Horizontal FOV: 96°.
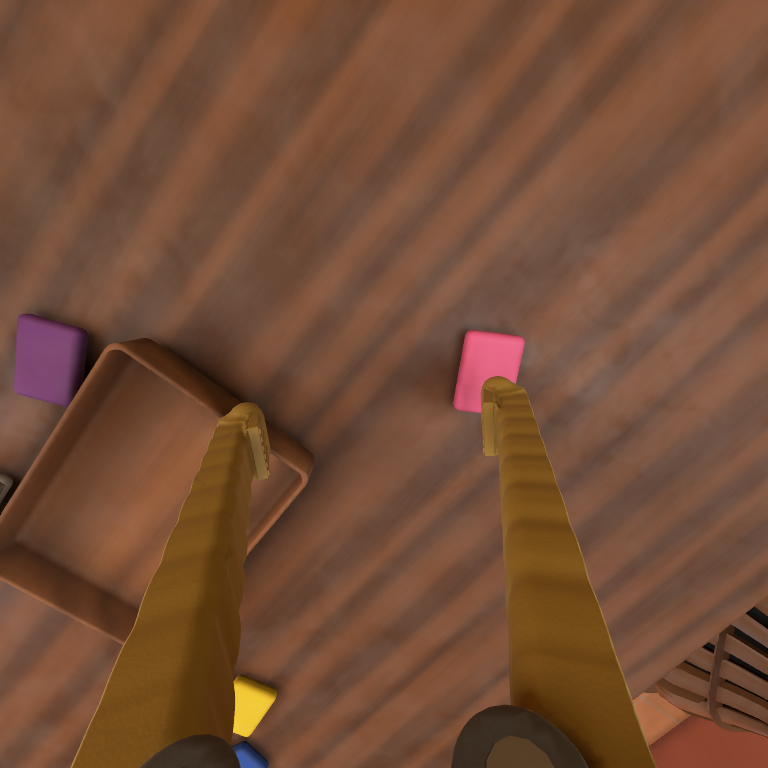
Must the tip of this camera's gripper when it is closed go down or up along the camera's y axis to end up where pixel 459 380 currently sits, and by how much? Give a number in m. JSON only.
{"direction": "up", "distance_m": 0.025}

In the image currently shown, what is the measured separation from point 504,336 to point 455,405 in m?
0.062

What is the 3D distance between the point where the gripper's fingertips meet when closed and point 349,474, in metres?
0.078

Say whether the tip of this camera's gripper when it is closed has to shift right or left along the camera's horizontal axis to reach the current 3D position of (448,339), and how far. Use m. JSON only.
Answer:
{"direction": "right", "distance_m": 0.055}

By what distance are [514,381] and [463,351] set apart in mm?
45

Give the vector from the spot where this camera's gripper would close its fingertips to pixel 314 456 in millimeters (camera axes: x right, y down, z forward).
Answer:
(-50, 37, 49)

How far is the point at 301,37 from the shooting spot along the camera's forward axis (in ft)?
0.696

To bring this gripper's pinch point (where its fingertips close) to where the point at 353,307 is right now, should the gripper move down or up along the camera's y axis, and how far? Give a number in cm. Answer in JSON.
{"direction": "up", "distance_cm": 7.9}

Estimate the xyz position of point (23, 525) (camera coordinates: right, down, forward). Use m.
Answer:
(-0.297, 0.117, 0.284)

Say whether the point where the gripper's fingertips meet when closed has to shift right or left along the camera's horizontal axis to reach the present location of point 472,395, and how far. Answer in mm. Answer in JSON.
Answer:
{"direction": "right", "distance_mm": 73}

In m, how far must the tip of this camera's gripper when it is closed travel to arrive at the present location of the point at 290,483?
0.102

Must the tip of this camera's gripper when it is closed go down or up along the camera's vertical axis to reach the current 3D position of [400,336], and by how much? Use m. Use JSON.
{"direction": "up", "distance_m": 0.058}

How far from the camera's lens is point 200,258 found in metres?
0.243

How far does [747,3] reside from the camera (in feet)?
0.696

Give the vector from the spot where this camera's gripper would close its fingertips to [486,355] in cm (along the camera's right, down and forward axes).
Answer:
(8.1, -4.3, 1.9)

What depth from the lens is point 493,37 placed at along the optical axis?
0.702ft

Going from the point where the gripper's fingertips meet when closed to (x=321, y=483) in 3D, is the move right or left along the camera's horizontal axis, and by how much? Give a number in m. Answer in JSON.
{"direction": "left", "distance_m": 0.046}

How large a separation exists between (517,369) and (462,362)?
4.1 cm

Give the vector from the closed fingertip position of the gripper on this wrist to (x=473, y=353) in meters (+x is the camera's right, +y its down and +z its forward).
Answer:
(0.072, -0.045, 0.018)

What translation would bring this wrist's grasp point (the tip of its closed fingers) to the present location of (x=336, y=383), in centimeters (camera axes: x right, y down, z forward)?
(-3.0, -2.3, 3.4)
